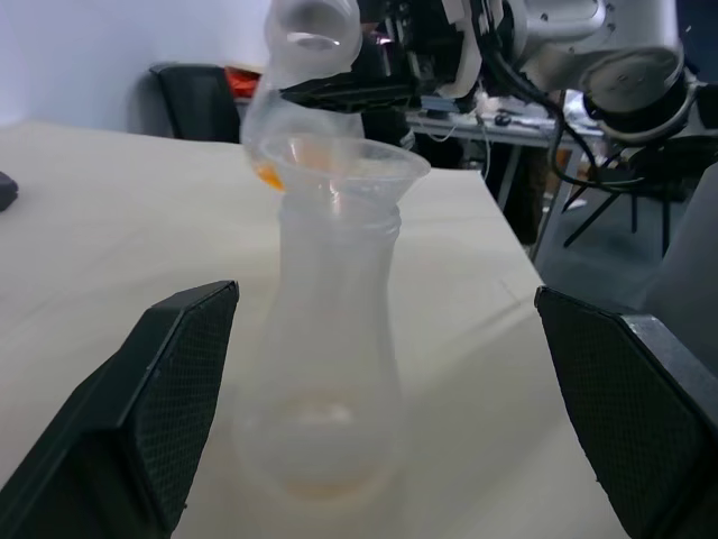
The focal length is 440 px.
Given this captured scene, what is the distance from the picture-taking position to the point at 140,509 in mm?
61

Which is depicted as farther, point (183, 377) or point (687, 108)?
point (687, 108)

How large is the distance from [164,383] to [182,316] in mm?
13

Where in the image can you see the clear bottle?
[337,337]

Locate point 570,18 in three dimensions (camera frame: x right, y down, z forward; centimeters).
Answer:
(12.9, -15.2, 25.9)

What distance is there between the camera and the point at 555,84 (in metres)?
0.297

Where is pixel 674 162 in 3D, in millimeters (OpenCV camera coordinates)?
(251, -87, 340)

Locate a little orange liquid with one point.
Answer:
[269, 175]

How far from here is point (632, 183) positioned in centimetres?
36.6

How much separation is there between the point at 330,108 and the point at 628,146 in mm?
243

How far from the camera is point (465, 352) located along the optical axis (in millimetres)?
316

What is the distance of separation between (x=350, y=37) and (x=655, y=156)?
0.265m

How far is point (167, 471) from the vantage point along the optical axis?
6.5 centimetres

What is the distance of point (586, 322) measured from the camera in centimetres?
8.0

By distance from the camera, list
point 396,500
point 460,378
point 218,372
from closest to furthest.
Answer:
point 218,372, point 396,500, point 460,378

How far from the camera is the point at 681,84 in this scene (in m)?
0.295

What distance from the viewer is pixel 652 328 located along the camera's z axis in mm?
70

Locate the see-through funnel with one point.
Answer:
[350,168]

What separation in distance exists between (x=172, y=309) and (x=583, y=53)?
296 mm

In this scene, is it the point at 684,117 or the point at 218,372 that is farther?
the point at 684,117
